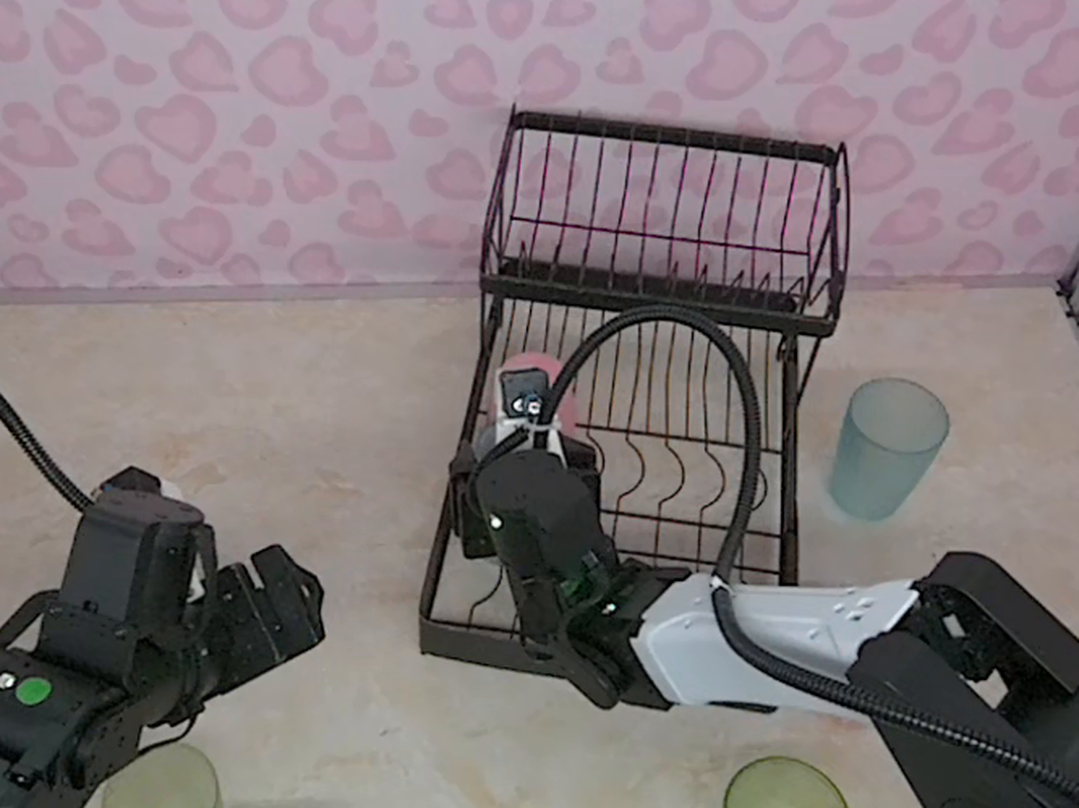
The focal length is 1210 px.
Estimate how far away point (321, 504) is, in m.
1.07
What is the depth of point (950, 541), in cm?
104.2
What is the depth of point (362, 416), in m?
1.13
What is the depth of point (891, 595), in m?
0.58
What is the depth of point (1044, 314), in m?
1.22
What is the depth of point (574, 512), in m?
0.72
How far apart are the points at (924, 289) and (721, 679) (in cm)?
71.7
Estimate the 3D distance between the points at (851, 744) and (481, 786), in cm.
28.4
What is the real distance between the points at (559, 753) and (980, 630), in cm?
41.6
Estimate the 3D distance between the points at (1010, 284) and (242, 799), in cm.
91.7
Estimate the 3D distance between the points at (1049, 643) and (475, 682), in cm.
48.9
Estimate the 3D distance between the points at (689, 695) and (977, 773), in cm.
20.0
